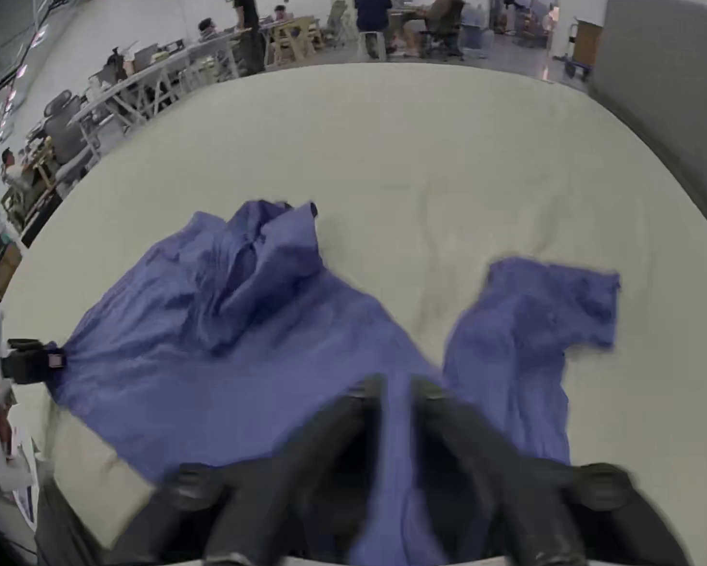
> Find the distance between pixel (x=482, y=176) and the camera. Roughly is fine. Tell me briefly.
Depth: 34 centimetres.
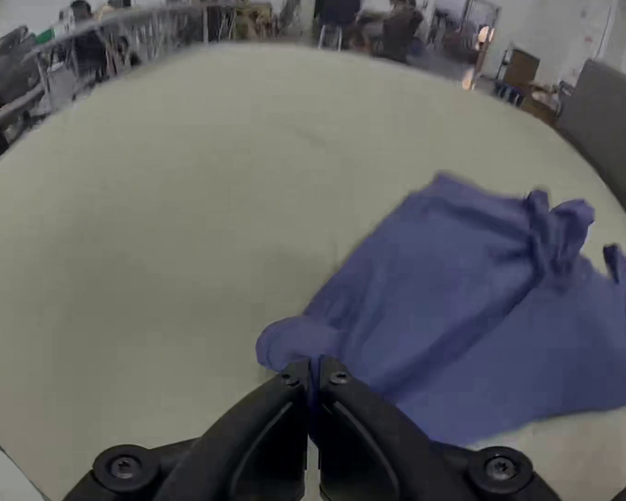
> Find the distance between pixel (x=347, y=17) and the camera. Roughly is fine. Tell me briefly.
Depth: 266 centimetres.
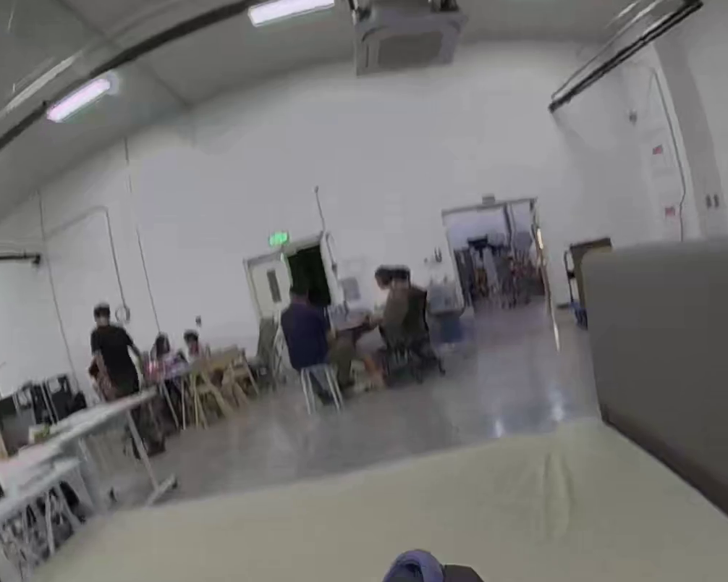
> Find the distance between pixel (x=235, y=478) and the camera. Roughly is fine. Tell me briefly.
Depth: 274 centimetres.
